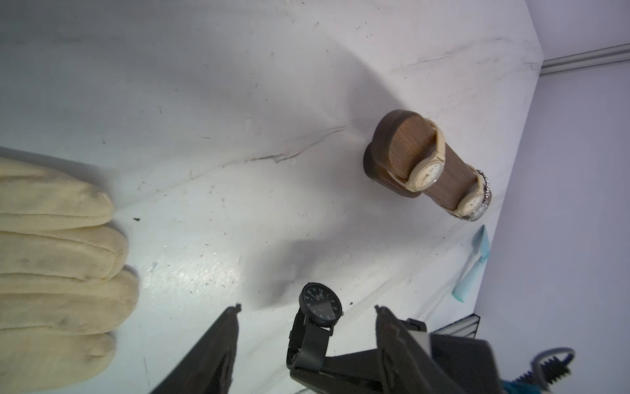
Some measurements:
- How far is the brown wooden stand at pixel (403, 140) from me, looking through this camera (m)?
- Its depth is about 0.184 meters.
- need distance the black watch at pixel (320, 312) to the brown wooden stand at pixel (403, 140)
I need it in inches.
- 6.1 inches
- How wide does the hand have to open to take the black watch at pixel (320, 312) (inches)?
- I'd say 1.4 inches.
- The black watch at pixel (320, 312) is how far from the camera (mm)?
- About 192 millimeters from the camera.
